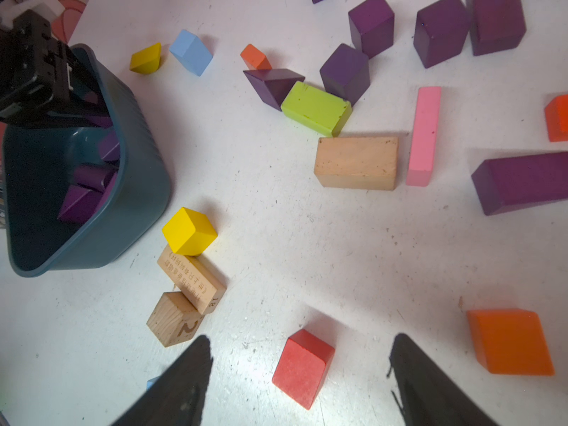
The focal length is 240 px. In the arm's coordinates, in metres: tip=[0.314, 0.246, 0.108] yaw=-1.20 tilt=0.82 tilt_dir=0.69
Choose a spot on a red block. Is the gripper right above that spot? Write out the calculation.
Red block: pixel (306, 358)
Where the gripper would land: (341, 322)
Gap right in the picture ≈ -0.020 m
Gap up in the picture ≈ -0.019 m
Picture right, in the arm's axes = (cos(yaw), sin(yaw)) = (cos(-1.20), sin(-1.20)) = (0.362, -0.932)
Picture up, in the arm's axes = (-sin(yaw), cos(yaw)) = (0.932, 0.362)
Move = gap right × picture right + gap up × picture up = -0.020 × (0.362, -0.932) + (-0.019) × (0.932, 0.362) = (-0.025, 0.012) m
New position = tip + move = (0.314, 0.246) + (-0.025, 0.012) = (0.289, 0.258) m
Distance to move = √((-0.025)² + 0.012²) = 0.028 m
Lined up (within 0.02 m)? 0.028 ≥ 0.02, so no
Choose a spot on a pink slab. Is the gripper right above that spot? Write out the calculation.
Pink slab: pixel (424, 135)
Where the gripper would land: (341, 322)
Gap right in the picture ≈ 0.068 m
Gap up in the picture ≈ 0.120 m
Picture right, in the arm's axes = (cos(yaw), sin(yaw)) = (cos(-1.20), sin(-1.20)) = (0.362, -0.932)
Picture up, in the arm's axes = (-sin(yaw), cos(yaw)) = (0.932, 0.362)
Move = gap right × picture right + gap up × picture up = 0.068 × (0.362, -0.932) + 0.120 × (0.932, 0.362) = (0.136, -0.020) m
New position = tip + move = (0.314, 0.246) + (0.136, -0.020) = (0.450, 0.226) m
Distance to move = √(0.136² + (-0.020)²) = 0.137 m
Lined up (within 0.02 m)? 0.137 ≥ 0.02, so no
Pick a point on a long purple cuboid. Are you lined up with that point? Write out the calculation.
Long purple cuboid: pixel (528, 181)
Where the gripper would land: (341, 322)
Gap right in the picture ≈ 0.125 m
Gap up in the picture ≈ 0.084 m
Picture right, in the arm's axes = (cos(yaw), sin(yaw)) = (cos(-1.20), sin(-1.20)) = (0.362, -0.932)
Picture up, in the arm's axes = (-sin(yaw), cos(yaw)) = (0.932, 0.362)
Move = gap right × picture right + gap up × picture up = 0.125 × (0.362, -0.932) + 0.084 × (0.932, 0.362) = (0.124, -0.086) m
New position = tip + move = (0.314, 0.246) + (0.124, -0.086) = (0.438, 0.160) m
Distance to move = √(0.124² + (-0.086)²) = 0.151 m
Lined up (within 0.02 m)? 0.151 ≥ 0.02, so no
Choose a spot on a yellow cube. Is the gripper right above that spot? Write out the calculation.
Yellow cube: pixel (190, 233)
Where the gripper would land: (341, 322)
Gap right in the picture ≈ -0.129 m
Gap up in the picture ≈ 0.067 m
Picture right, in the arm's axes = (cos(yaw), sin(yaw)) = (cos(-1.20), sin(-1.20)) = (0.362, -0.932)
Picture up, in the arm's axes = (-sin(yaw), cos(yaw)) = (0.932, 0.362)
Move = gap right × picture right + gap up × picture up = -0.129 × (0.362, -0.932) + 0.067 × (0.932, 0.362) = (0.016, 0.144) m
New position = tip + move = (0.314, 0.246) + (0.016, 0.144) = (0.330, 0.390) m
Distance to move = √(0.016² + 0.144²) = 0.145 m
Lined up (within 0.02 m)? 0.145 ≥ 0.02, so no
